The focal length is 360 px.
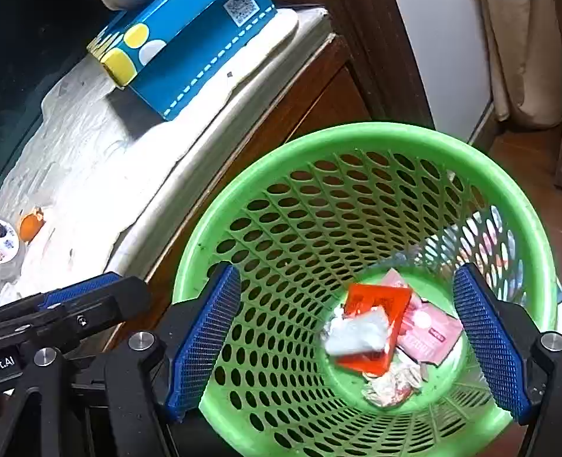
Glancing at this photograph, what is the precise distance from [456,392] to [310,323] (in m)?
0.19

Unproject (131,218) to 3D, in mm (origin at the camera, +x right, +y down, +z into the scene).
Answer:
(-121, -5, 275)

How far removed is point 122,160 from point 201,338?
0.29 metres

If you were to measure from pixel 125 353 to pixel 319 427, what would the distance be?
24.3 cm

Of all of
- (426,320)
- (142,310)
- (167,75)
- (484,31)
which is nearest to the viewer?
(142,310)

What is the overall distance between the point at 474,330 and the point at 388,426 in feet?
0.85

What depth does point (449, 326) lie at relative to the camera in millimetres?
374

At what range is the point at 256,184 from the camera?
1.002 feet

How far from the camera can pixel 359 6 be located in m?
0.30

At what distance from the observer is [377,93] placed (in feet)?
1.28

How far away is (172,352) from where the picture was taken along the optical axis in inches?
3.25

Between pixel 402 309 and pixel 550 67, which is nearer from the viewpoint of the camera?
pixel 402 309

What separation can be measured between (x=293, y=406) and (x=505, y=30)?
665 mm

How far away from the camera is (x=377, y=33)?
1.081 feet

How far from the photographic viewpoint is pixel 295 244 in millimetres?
368

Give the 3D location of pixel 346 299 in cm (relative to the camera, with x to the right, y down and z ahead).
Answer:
(8.2, 9.1, 45.2)

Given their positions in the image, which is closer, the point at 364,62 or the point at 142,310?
the point at 142,310

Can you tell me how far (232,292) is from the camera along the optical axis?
0.12m

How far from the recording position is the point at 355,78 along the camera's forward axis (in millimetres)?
367

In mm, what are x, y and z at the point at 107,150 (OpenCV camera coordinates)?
(-199, -78, 367)

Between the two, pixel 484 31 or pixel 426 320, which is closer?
pixel 426 320

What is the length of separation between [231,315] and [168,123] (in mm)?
242

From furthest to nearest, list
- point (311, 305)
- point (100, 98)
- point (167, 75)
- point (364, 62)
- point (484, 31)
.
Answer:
point (484, 31)
point (100, 98)
point (311, 305)
point (364, 62)
point (167, 75)
